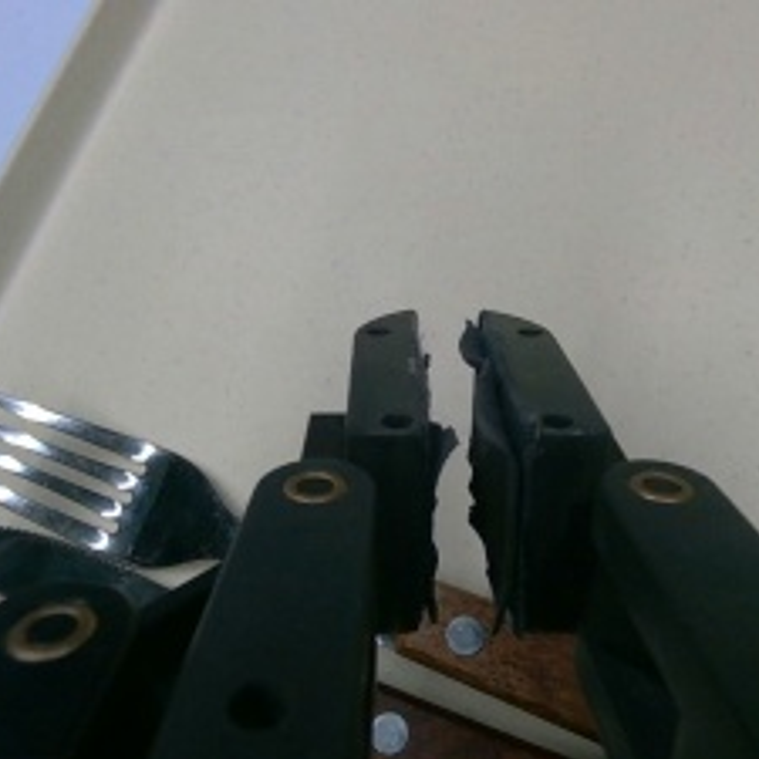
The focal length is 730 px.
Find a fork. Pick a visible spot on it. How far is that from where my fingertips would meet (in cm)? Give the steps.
Where the fingertips would meet: at (464, 446), depth ~ 11.2 cm
Fork: at (156, 521), depth ~ 14.2 cm
Forward = object depth - fingertip depth = 14.2 - 11.2 = 3.0 cm
Right of the fingertips ~ -5.7 cm
Down from the fingertips ~ 1.6 cm
Straight-line distance = sqrt(forward**2 + right**2 + down**2) = sqrt(3.0**2 + (-5.7)**2 + 1.6**2) = 6.6 cm
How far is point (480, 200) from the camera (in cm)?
15.0
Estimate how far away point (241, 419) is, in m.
0.15
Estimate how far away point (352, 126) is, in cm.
16.7
